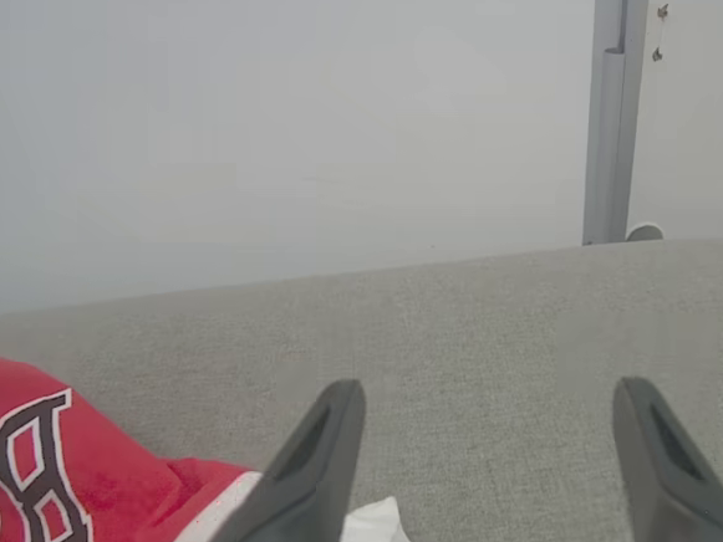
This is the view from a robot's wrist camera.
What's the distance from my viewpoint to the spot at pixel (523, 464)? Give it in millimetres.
The spot at pixel (523, 464) sits about 257 mm away.
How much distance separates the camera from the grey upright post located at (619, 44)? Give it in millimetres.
527 mm, roughly.
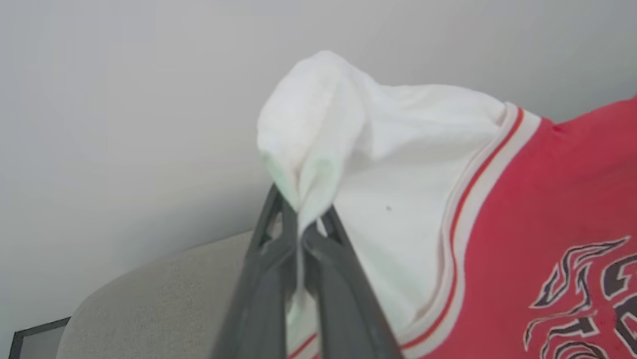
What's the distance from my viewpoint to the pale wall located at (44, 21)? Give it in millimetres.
The pale wall located at (44, 21) sits about 301 mm away.
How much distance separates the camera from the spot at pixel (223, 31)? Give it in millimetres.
349 mm, roughly.
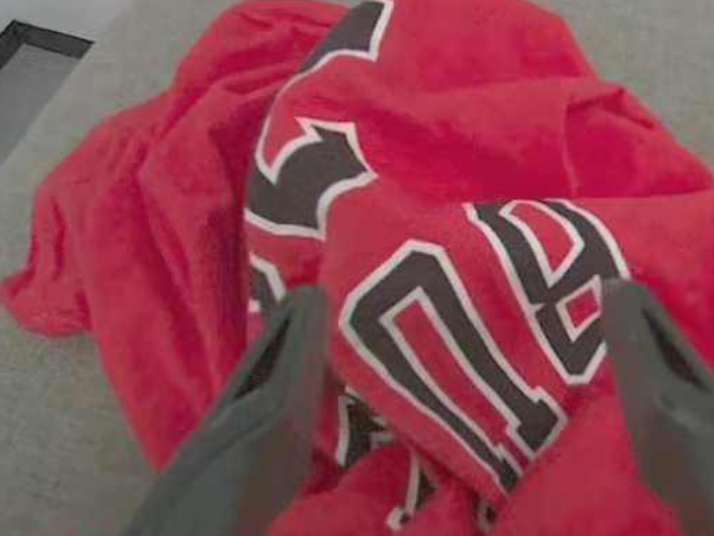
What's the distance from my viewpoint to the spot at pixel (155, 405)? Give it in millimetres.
The spot at pixel (155, 405) sits about 177 mm away.
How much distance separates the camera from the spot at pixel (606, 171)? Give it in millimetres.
168 mm, roughly.
